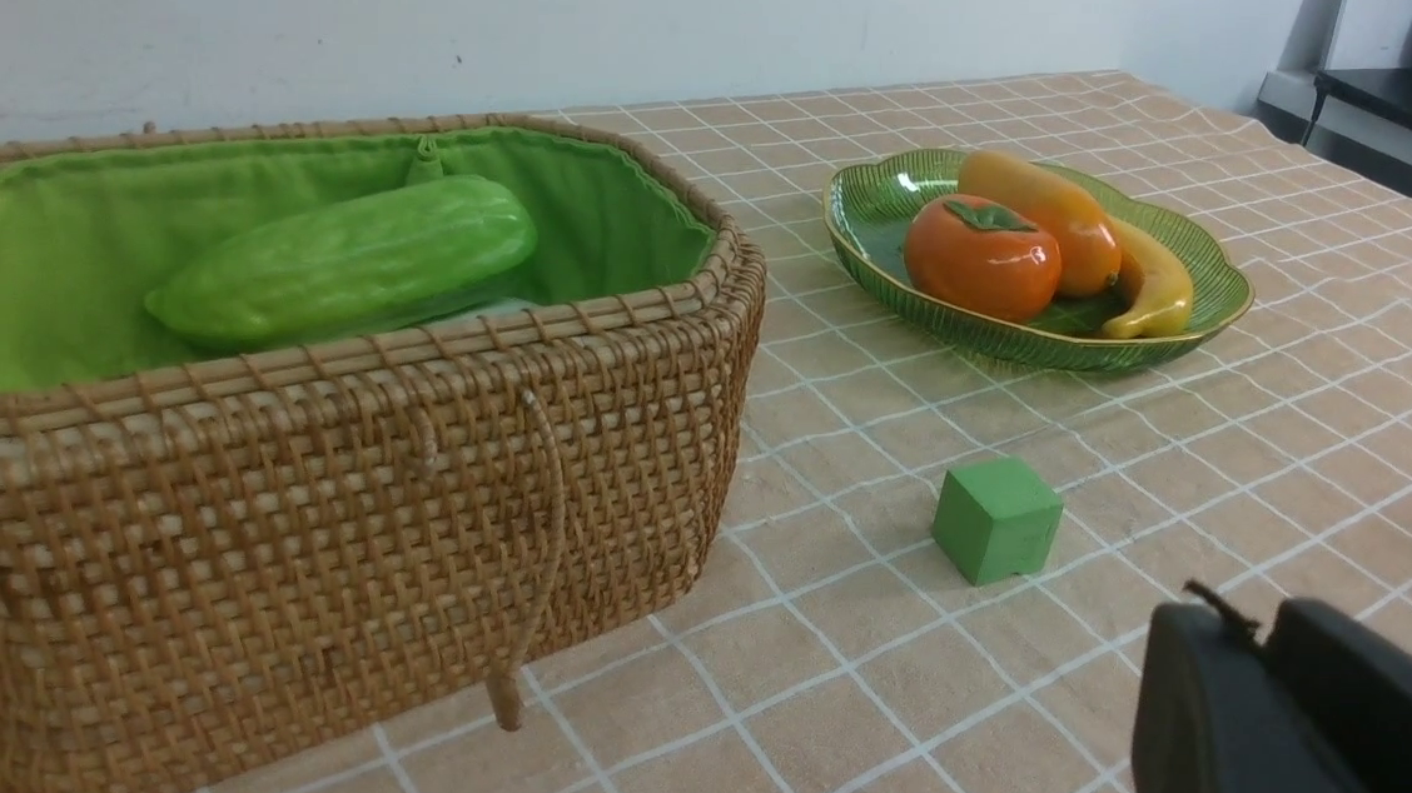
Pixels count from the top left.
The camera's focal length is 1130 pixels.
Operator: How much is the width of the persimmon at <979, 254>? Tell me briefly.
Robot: Measured across, the persimmon at <979, 254> comes to 88 millimeters.
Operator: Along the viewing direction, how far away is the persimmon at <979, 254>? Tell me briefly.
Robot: Looking through the camera, the persimmon at <979, 254> is about 614 millimeters away.
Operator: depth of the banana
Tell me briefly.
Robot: From the lens, the banana is about 641 millimeters away.
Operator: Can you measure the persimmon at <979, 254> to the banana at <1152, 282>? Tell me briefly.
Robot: The persimmon at <979, 254> and the banana at <1152, 282> sit about 106 millimeters from each other.
